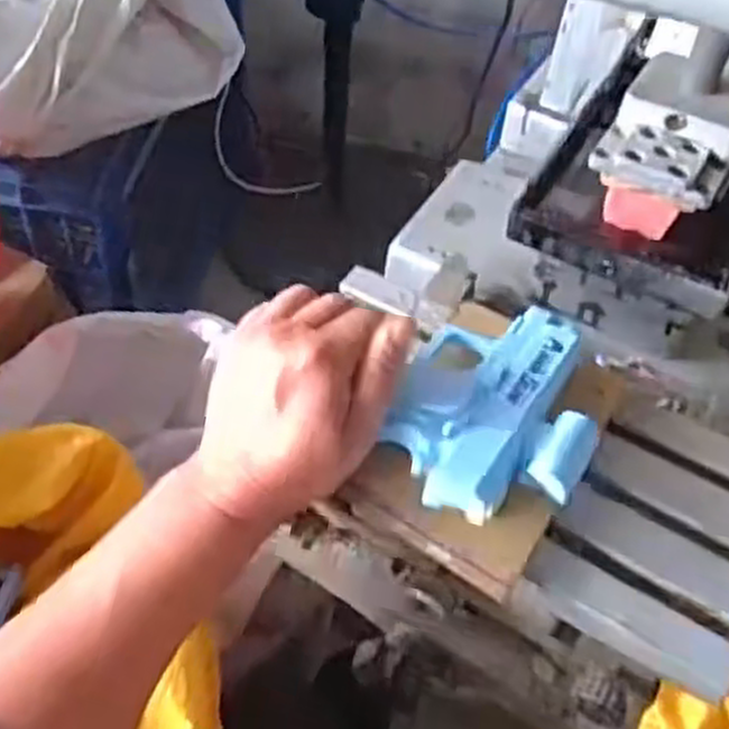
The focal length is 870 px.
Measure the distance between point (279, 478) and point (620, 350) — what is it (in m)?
0.31

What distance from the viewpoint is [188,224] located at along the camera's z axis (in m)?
1.65

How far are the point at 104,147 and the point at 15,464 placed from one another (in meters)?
0.73

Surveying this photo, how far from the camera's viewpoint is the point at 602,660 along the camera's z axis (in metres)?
0.42

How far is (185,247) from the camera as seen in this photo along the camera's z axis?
1.66 meters

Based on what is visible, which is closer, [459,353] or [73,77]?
[459,353]

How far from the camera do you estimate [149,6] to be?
1.15 m

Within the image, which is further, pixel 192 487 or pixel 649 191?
pixel 649 191

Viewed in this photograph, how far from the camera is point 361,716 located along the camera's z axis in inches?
32.58

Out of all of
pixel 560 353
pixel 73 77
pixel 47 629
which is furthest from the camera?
pixel 73 77

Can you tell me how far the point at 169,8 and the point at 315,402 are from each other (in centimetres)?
94.2

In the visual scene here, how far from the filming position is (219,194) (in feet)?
5.40

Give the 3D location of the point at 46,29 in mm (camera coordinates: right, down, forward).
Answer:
(-398, -421, 1009)

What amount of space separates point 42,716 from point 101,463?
321mm

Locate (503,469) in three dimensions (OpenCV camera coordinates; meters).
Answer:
(0.056, 0.042, 0.386)

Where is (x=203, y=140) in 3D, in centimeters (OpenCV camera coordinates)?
(-30.3, -42.3, 158.3)

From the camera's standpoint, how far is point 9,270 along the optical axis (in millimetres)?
1002

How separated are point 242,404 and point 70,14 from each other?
0.85 meters

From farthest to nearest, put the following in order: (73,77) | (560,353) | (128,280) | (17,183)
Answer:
(128,280)
(17,183)
(73,77)
(560,353)

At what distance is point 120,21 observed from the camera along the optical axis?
1035mm

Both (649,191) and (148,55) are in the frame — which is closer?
(649,191)

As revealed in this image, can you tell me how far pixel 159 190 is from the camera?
62.62 inches

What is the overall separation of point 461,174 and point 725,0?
514 mm
